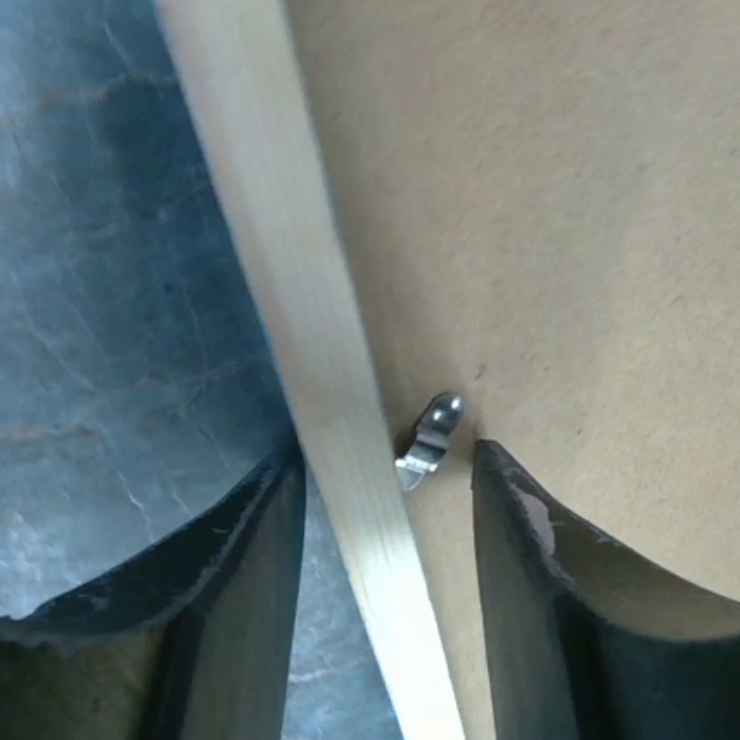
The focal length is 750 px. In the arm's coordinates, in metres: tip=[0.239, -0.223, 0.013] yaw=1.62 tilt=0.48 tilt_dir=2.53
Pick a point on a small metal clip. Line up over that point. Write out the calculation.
Small metal clip: pixel (422, 455)
Where the gripper would land: (386, 460)
Gap right in the image ≈ 0.007 m
Gap up in the image ≈ 0.001 m
Image right, in the arm's axes = (cos(yaw), sin(yaw)) = (cos(1.62), sin(1.62)) = (-0.049, 0.999)
Image up, in the arm's axes = (-sin(yaw), cos(yaw)) = (-0.999, -0.049)
Move = gap right · image right + gap up · image up = 0.007 · (-0.049, 0.999) + 0.001 · (-0.999, -0.049) = (-0.001, 0.007) m
New position = tip + move = (0.239, -0.223) + (-0.001, 0.007) = (0.238, -0.216) m
Distance to move = √((-0.001)² + 0.007²) = 0.007 m
Lined up before moving (within 0.02 m)? 0.007 < 0.02, so yes
